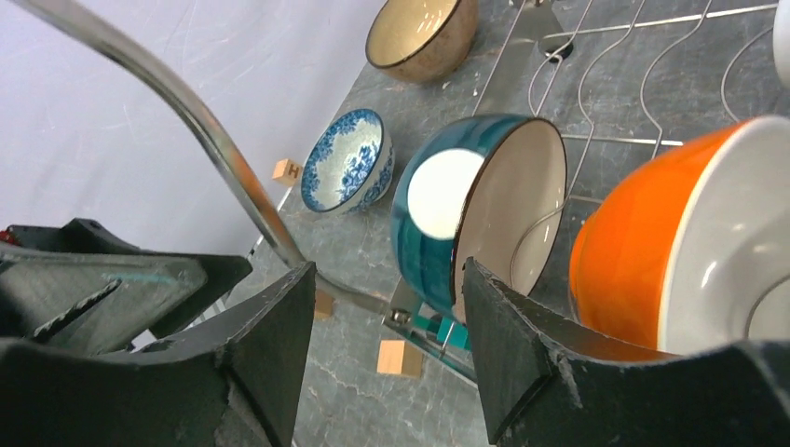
Which way to the blue-and-white floral bowl seen at (347, 176) from the tool tip, left or right? Tell me briefly.
Left for the blue-and-white floral bowl seen at (347, 176).
Along the approach vector, what's the offset from the TCP to the teal bowl seen at (426, 223)? Tell me briefly.
Looks like 3.2 cm.
Is the teal bowl seen at (426, 223) right of the gripper or left of it? Tell me briefly.
It's right for the teal bowl seen at (426, 223).
how far do I still have to push forward to be even with the blue-and-white floral bowl seen at (347, 176)
Tell me briefly.
25.4 cm along the approach axis.
